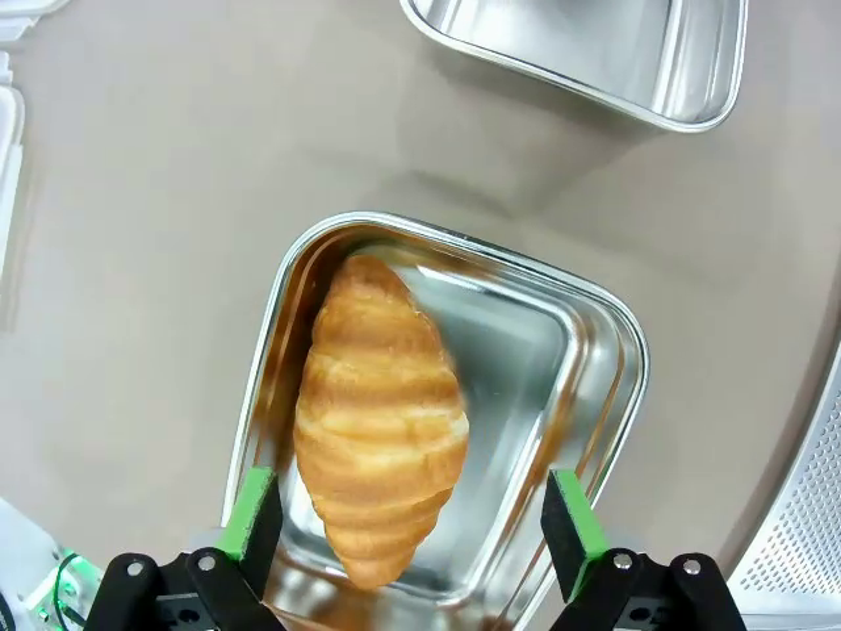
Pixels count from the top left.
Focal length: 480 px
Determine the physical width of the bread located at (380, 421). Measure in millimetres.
Roughly 69 mm.
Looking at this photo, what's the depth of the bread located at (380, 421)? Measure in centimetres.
Depth: 16.8 cm.
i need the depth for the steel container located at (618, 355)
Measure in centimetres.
Roughly 16.0 cm.
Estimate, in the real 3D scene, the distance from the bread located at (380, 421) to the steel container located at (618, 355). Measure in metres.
Looks like 0.088 m.
